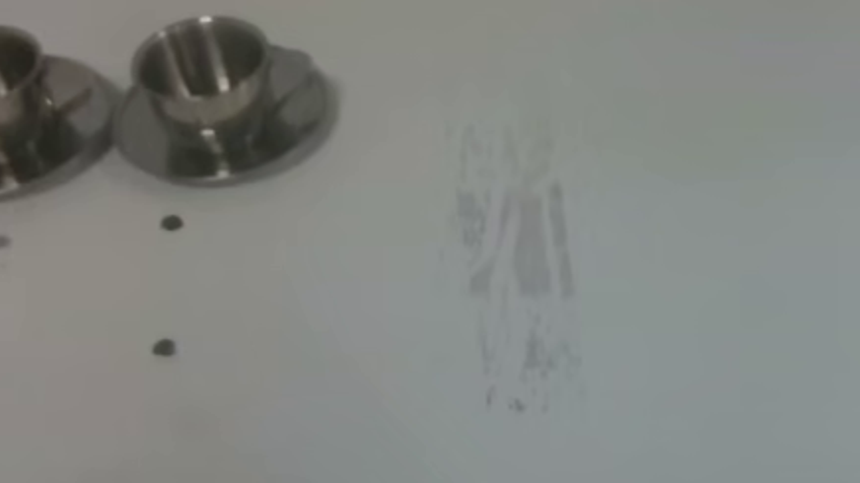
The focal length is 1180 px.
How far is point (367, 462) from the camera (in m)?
0.423
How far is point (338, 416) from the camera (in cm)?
43.6
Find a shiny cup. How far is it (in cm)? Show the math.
Position in the image: (200, 69)
Endpoints: (135, 83), (269, 83)
Size in pixels = 269 − 135 = 134 px
Real size ≈ 5.6 cm
Depth = focal length × real size ÷ size in pixels = 1180 × 5.6 ÷ 134 = 49.3 cm
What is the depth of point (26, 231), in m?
0.502
